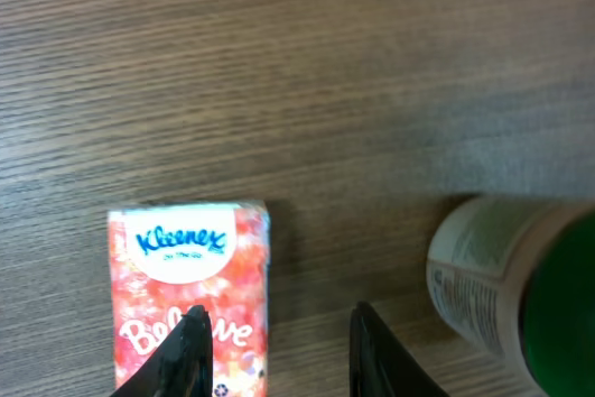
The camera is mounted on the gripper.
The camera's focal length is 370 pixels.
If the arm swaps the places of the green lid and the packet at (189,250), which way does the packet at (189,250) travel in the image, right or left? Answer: Right.
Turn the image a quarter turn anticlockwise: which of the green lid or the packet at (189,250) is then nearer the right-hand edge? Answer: The green lid.
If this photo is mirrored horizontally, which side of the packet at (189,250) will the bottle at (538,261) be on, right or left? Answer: Left.
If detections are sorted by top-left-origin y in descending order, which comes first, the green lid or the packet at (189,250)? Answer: The green lid.
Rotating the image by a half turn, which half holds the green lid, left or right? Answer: Left.
